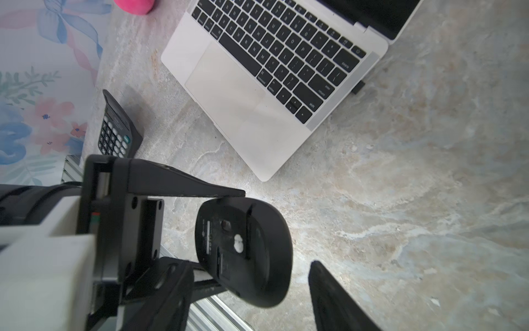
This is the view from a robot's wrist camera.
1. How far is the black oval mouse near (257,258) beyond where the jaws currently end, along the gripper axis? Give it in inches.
That'd be 0.3 inches.
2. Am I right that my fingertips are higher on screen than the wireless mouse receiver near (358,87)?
No.
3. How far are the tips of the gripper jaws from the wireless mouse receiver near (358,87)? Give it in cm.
Close to 22.9 centimeters.
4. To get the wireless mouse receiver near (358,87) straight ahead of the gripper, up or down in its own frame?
Go up.
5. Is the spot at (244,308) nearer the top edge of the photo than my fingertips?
No.
